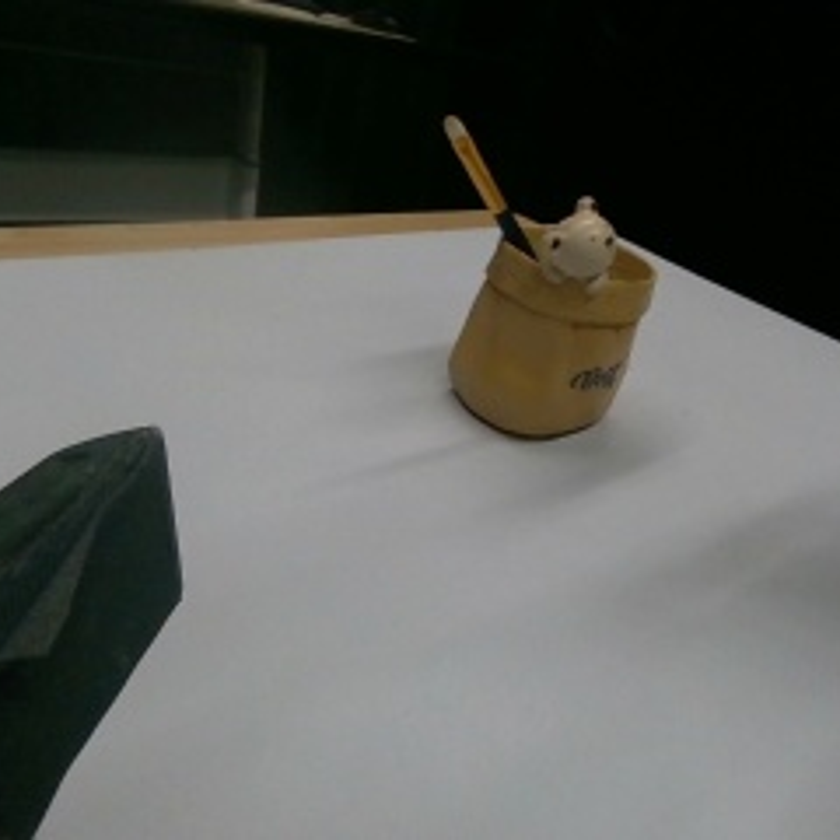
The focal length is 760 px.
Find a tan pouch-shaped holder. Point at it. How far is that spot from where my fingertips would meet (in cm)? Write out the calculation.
Where the fingertips would meet: at (528, 471), depth ≈ 11.4 cm
Tan pouch-shaped holder: at (540, 348), depth ≈ 32.2 cm
Forward = object depth - fingertip depth = 32.2 - 11.4 = 20.8 cm
Right of the fingertips ≈ 2.3 cm
Down from the fingertips ≈ -3.8 cm
Distance = sqrt(forward^2 + right^2 + down^2) = sqrt(20.8^2 + 2.3^2 + (-3.8)^2) = 21.3 cm
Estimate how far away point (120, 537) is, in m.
0.074
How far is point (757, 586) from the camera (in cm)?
29.1
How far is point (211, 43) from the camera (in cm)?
159.8
